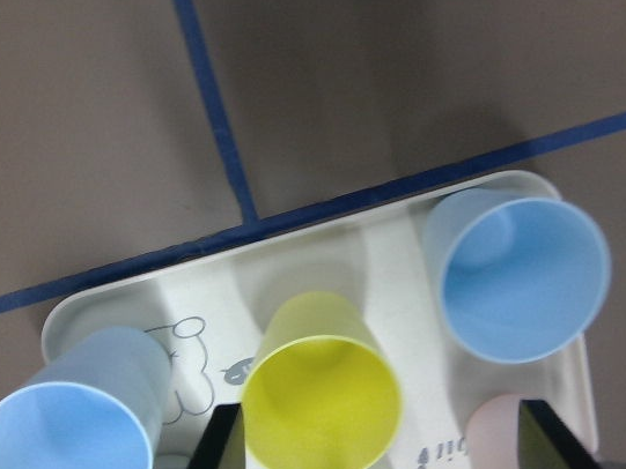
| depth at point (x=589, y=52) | 11.3 inches. |
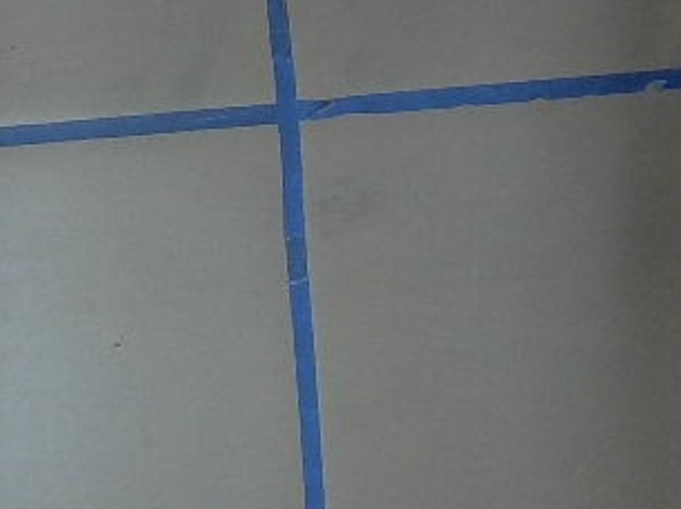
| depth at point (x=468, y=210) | 20.7 inches. |
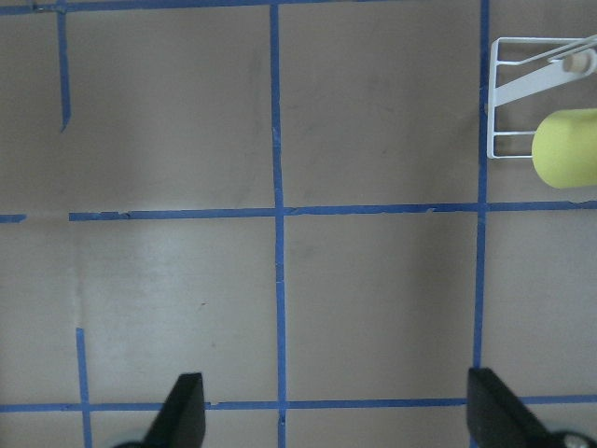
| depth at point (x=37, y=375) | 21.3 inches. |
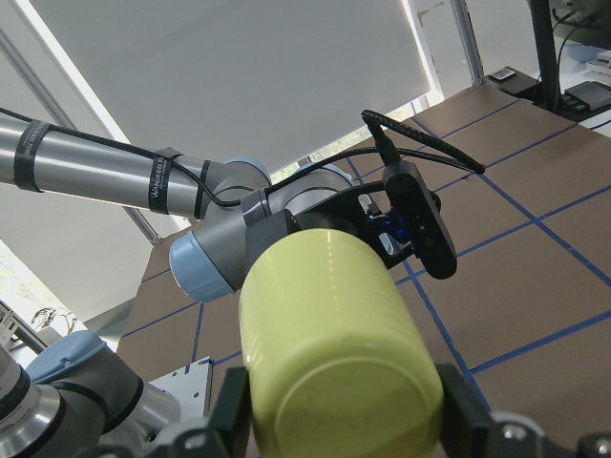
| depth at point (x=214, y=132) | 67.5 inches. |
